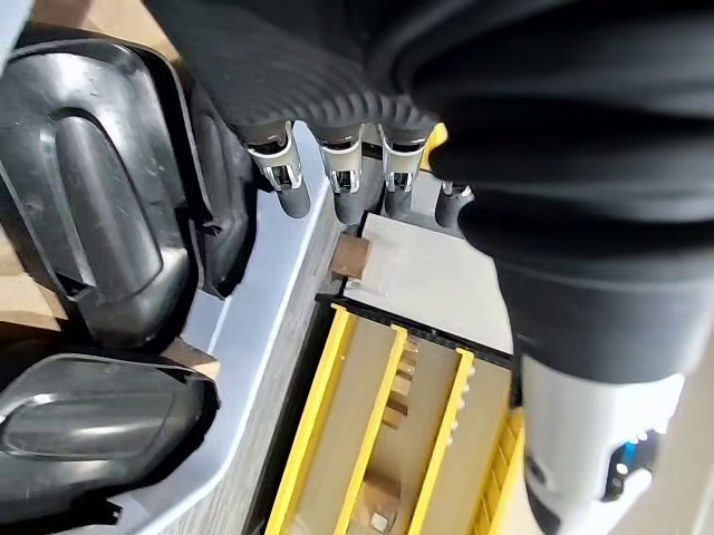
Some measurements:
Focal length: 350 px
Question: How far off is the spot at (x=170, y=313) from whoever took this picture?
A. 370 mm B. 549 mm C. 249 mm D. 168 mm
Answer: A.

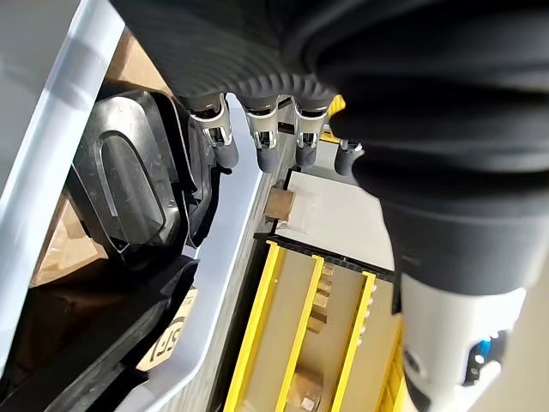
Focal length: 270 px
Question: How far off is the spot at (x=316, y=121) from whoever took this picture?
A. 99 mm B. 218 mm C. 324 mm D. 147 mm
Answer: D.

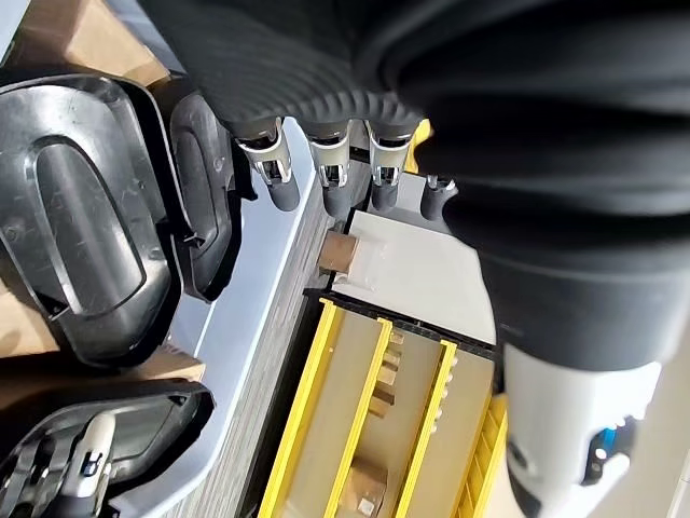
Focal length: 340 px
Question: How far off is the spot at (x=601, y=330) from whoever took this picture?
A. 52 mm B. 27 mm
Answer: A.

